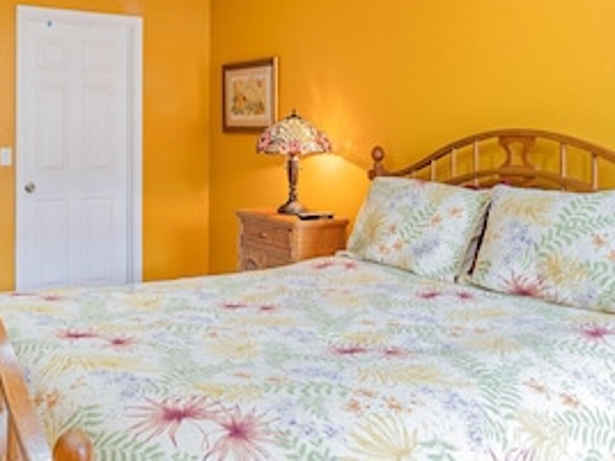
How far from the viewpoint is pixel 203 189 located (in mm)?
5276

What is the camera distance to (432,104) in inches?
142

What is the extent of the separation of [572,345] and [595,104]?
4.18ft

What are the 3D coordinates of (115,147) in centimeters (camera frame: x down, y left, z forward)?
(-58, 135, 484)

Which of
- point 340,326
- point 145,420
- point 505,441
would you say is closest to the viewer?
point 145,420

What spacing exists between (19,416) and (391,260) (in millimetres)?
1972

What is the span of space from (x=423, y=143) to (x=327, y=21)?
1010mm

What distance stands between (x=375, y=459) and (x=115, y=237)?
3744 mm

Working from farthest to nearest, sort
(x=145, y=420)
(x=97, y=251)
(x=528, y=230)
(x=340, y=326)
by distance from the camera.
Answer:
(x=97, y=251)
(x=528, y=230)
(x=340, y=326)
(x=145, y=420)

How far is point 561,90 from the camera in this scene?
3102mm

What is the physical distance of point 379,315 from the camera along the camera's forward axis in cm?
235

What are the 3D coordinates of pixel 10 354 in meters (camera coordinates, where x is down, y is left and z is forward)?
(0.27, 0.65, 1.50)

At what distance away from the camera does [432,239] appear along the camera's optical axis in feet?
9.64

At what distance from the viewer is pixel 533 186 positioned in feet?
10.4

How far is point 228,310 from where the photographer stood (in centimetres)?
234

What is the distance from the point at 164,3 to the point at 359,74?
1.76 metres

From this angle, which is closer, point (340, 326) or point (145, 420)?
point (145, 420)

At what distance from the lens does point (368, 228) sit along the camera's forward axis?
128 inches

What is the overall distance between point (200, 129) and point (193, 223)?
70 cm

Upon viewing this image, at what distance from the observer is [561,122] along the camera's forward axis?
3.12 m

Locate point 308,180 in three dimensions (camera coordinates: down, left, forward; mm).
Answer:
(-317, 12, 4438)

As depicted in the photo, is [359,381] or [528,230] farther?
[528,230]

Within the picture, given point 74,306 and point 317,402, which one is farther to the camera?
point 74,306
